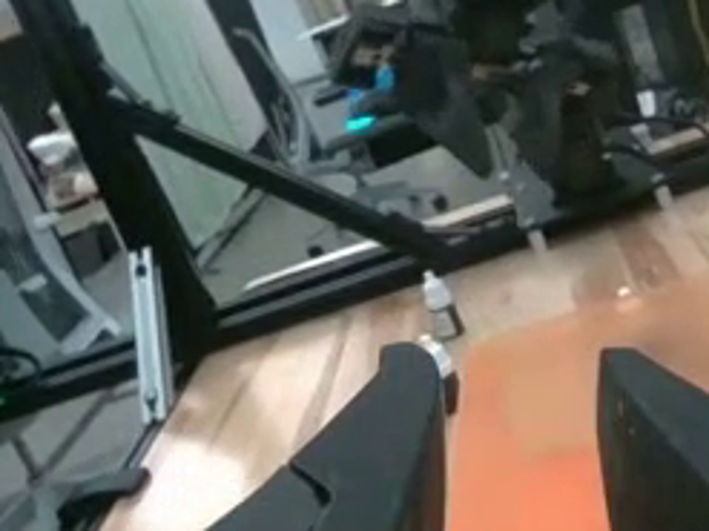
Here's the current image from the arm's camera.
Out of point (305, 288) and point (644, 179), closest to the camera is point (644, 179).
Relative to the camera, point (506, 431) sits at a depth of 20.2 inches.
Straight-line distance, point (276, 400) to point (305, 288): 7.3 inches.
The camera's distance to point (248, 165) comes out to 30.7 inches.
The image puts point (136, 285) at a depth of 31.2 inches.
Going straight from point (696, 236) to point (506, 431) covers 9.3 inches.
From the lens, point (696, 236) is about 25.5 inches away.
